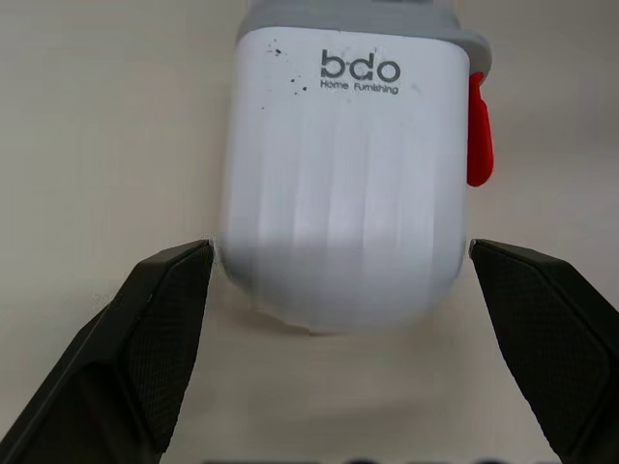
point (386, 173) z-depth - 0.088m
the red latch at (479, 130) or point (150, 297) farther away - The red latch at (479, 130)
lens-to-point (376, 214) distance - 0.086m
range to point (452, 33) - 0.095m
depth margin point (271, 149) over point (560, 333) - 0.021m
